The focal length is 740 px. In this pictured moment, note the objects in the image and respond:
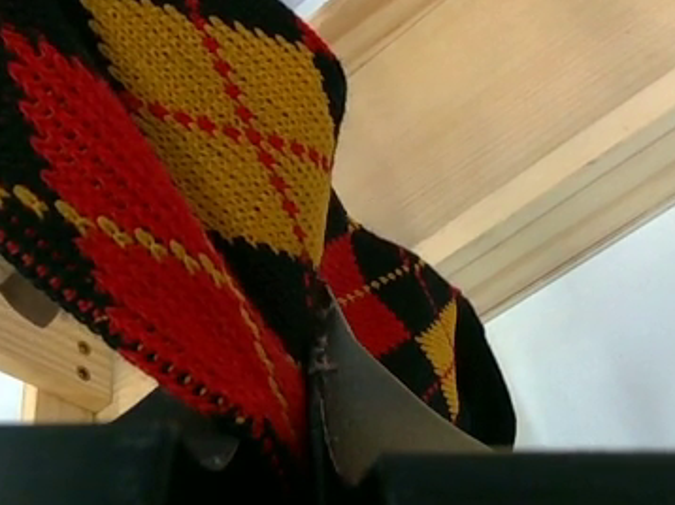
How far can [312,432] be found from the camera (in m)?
0.077

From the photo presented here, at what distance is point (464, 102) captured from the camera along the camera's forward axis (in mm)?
415

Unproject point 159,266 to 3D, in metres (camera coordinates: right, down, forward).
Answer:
(-0.019, 0.001, 0.077)

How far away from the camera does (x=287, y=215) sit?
98 millimetres

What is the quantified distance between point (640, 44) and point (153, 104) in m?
0.329

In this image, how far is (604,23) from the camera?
1.247 ft

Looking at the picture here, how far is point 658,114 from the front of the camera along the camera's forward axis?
280 mm

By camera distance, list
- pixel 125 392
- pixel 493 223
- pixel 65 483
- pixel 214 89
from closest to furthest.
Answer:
pixel 65 483, pixel 214 89, pixel 493 223, pixel 125 392

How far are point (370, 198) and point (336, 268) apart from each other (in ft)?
0.892

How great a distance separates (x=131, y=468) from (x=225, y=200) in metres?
0.062

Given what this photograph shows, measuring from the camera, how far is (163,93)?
91 millimetres

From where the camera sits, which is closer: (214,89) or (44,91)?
(44,91)

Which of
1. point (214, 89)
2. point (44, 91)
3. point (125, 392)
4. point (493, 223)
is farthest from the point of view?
point (125, 392)

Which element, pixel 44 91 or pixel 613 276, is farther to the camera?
pixel 613 276

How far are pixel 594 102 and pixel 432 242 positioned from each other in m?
0.117

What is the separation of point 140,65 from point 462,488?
0.072 m

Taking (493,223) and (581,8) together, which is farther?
(581,8)

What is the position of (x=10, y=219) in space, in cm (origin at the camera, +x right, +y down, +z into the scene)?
(-3.2, -0.3, 6.9)

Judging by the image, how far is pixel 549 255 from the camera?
1.054 feet

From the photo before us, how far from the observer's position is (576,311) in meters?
0.320

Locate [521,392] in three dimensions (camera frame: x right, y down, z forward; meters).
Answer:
(0.076, 0.058, 0.317)

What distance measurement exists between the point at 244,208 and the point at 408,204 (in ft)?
1.035

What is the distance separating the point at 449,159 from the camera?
0.402 metres
